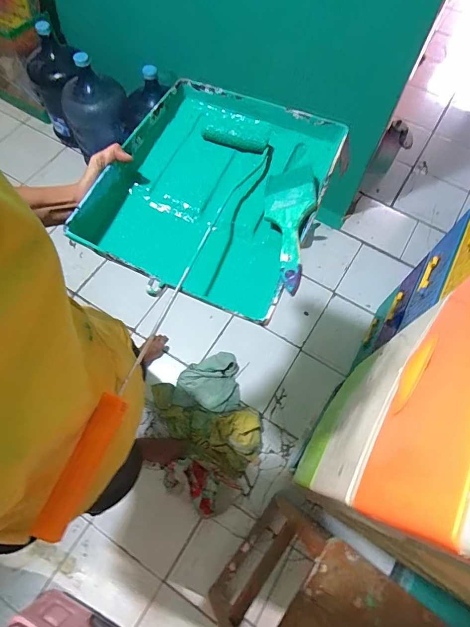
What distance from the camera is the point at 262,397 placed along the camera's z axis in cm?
139.7

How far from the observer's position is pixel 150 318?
1.46 m

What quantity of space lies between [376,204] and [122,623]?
2021mm

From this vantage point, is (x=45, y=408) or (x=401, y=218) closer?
(x=45, y=408)

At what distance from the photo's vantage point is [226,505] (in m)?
1.25

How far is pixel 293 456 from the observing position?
1.32 metres

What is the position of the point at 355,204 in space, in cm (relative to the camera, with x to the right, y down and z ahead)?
(66.6, -60.3, 201.5)

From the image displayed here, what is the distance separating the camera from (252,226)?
0.53 meters

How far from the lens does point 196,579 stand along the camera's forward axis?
3.847 ft

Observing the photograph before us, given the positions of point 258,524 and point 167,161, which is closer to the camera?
point 167,161

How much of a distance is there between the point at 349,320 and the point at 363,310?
0.258 feet

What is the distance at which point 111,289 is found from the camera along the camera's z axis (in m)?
1.43

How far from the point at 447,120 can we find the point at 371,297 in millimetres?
1291

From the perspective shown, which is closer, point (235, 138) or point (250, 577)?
point (235, 138)

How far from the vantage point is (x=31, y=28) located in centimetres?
165.7

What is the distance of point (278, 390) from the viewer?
1.41 meters

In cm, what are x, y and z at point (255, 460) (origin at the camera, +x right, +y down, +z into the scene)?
(7.5, 53.4, 131.9)

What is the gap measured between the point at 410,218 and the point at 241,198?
1616 millimetres

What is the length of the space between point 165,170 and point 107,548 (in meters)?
1.23

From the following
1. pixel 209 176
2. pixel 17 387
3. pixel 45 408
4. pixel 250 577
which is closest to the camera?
pixel 17 387

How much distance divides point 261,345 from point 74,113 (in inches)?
51.00

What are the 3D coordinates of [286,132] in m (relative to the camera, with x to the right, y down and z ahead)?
(0.083, -0.290, 0.585)

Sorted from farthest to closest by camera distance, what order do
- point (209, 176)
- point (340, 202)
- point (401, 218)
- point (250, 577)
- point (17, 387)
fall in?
point (401, 218) > point (340, 202) > point (250, 577) > point (209, 176) > point (17, 387)
